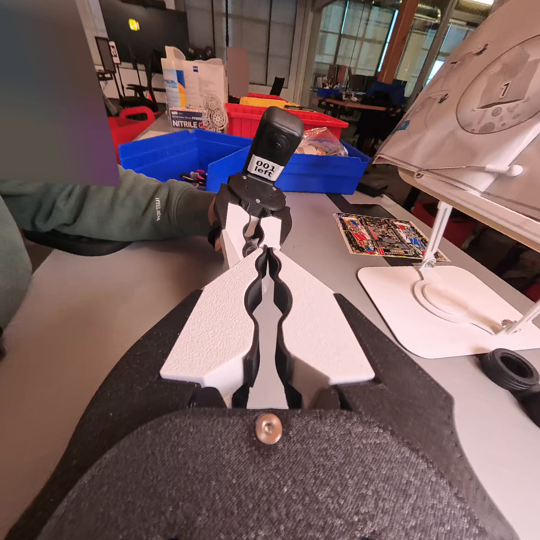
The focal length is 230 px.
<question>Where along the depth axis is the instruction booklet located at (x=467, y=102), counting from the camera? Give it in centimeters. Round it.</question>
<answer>26</answer>
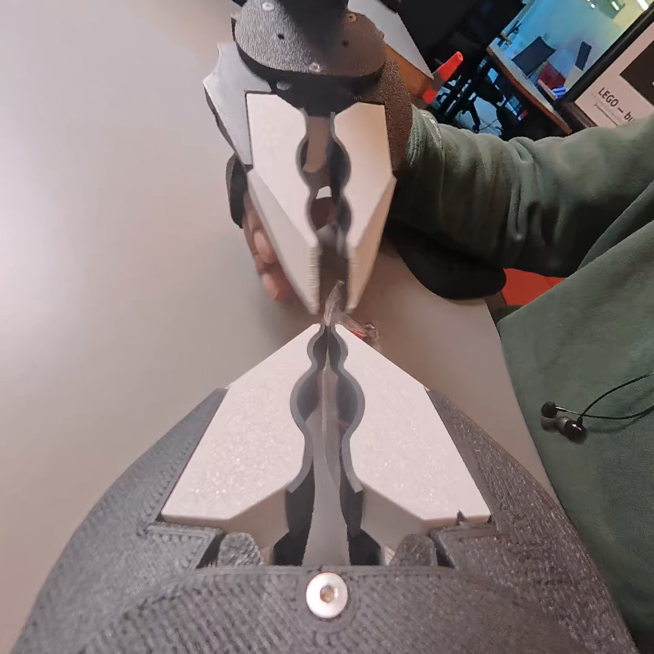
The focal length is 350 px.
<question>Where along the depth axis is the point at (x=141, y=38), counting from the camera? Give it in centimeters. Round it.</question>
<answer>34</answer>
